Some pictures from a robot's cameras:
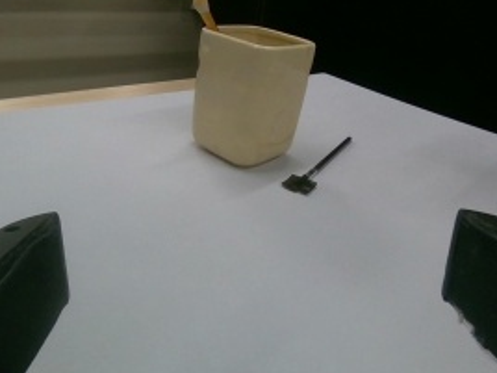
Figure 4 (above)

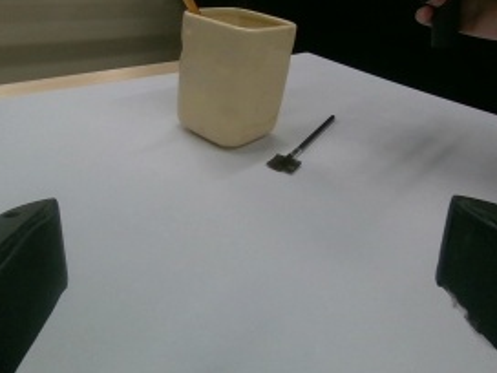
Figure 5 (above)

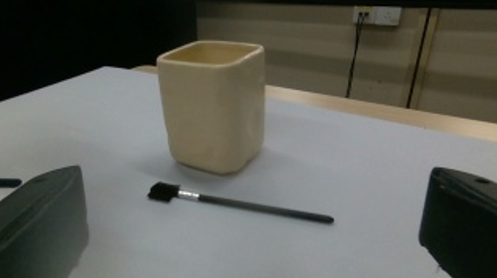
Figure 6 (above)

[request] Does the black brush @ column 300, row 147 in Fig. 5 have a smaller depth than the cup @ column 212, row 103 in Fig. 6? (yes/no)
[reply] No.
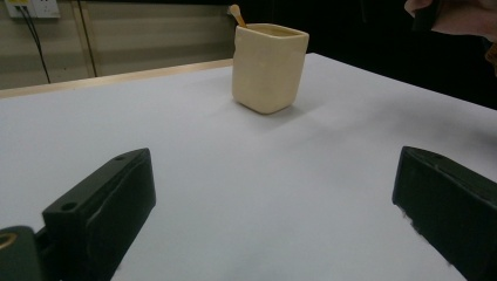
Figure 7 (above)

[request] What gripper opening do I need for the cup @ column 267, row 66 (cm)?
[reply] 10.0 cm.
